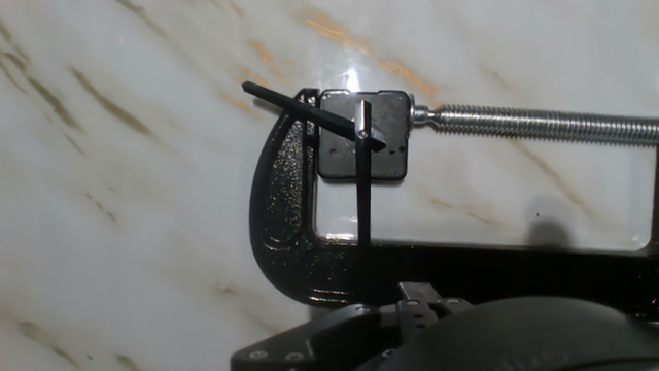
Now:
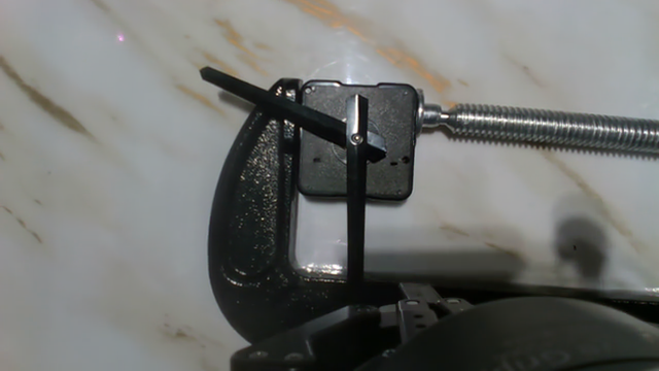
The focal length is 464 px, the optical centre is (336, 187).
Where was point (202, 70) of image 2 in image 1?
[243, 84]
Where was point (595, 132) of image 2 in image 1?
[549, 124]
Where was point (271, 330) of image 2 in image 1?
[299, 284]
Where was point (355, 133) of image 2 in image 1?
[362, 130]
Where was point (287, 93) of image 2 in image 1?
[309, 100]
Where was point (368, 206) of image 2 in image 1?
[372, 186]
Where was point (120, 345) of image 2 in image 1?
[181, 300]
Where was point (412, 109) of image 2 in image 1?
[405, 110]
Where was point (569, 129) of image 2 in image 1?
[528, 122]
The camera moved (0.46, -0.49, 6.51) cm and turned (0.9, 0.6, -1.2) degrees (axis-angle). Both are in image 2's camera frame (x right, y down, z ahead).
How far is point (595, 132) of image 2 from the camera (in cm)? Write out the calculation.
Match in image 1: (549, 124)
Lens distortion: small
Without the rotation = (549, 124) rotated by (-0.9, -0.6, 1.2) degrees = (544, 136)
Parallax in x = 544 − 595 = -51 px
Pixels from centre = 544 − 336 = 208 px
Depth = (focal length × move right − pixels from centre × move ahead) / parallax = (464 × 0.46 − 208 × 6.51) / (-51) = (213.44 − 1354.08) / (-51) = -1140.64 / (-51) = 22.4 cm
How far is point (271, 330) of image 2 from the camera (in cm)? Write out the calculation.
Match in image 1: (299, 284)
Lens distortion: small
Without the rotation = (299, 284) rotated by (-0.9, -0.6, 1.2) degrees = (292, 291)
Parallax in y = 291 − 330 = -39 px
Pixels from centre = 291 − 187 = 104 px
Depth = (focal length × move down − pixels from centre × move ahead) / parallax = (464 × (-0.49) − 104 × 6.51) / (-39) = (-227.36 − 677.04) / (-39) = -904.4 / (-39) = 23.2 cm
